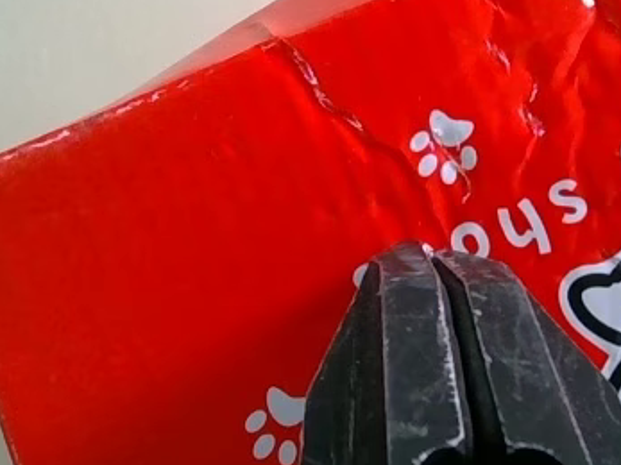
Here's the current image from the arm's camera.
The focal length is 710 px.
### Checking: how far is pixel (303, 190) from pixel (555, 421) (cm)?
5.7

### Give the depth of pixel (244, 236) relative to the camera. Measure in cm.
10.8

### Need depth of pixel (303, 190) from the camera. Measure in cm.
10.8

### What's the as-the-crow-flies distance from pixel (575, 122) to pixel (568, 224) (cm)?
1.6

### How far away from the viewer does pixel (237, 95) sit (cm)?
11.1

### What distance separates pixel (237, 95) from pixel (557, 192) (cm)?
5.1

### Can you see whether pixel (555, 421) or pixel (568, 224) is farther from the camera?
pixel (568, 224)

